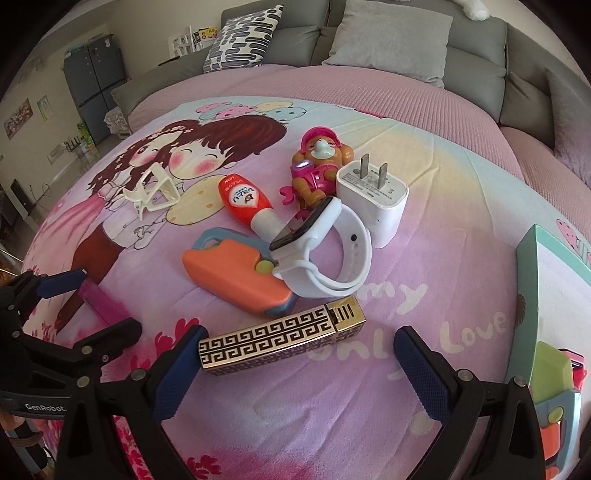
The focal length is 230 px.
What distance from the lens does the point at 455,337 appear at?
0.335 ft

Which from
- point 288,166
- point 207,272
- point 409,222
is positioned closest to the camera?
point 207,272

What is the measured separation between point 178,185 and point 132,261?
93 mm

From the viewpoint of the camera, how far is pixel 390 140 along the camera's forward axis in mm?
211

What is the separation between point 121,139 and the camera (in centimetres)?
158.0

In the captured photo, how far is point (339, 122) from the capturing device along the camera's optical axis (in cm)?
23.8

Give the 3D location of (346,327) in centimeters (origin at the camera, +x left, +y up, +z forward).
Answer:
(-2.1, -3.1, 9.9)

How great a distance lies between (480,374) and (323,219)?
12.5cm

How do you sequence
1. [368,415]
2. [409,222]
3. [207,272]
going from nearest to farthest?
1. [368,415]
2. [207,272]
3. [409,222]

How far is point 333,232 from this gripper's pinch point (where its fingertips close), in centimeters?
6.3

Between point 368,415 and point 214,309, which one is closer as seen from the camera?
point 368,415

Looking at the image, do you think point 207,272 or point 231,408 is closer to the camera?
point 231,408

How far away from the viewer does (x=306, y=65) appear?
72.1cm

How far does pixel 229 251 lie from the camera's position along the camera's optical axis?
125 millimetres

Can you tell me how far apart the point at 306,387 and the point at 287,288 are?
0.051 meters

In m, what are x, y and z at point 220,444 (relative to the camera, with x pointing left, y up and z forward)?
(0.040, -0.093, 0.082)

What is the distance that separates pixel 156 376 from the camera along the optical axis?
6.4 cm

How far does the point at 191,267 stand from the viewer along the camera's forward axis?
121 mm

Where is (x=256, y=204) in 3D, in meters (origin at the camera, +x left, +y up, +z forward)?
(0.028, 0.038, 0.146)

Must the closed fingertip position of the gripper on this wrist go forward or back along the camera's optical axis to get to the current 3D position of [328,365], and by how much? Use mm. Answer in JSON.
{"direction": "back", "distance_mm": 24}

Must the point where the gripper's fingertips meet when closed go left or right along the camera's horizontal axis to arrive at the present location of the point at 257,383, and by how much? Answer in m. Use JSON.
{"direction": "left", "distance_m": 0.022}

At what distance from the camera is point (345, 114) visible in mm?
256

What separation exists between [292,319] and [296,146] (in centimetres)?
17.7

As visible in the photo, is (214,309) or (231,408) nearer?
(231,408)

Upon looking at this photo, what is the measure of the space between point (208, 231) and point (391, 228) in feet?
0.368

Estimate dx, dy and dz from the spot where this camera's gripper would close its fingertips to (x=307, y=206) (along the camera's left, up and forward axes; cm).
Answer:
(-0.4, 7.2, 1.8)

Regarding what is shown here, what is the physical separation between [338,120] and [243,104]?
0.183 m
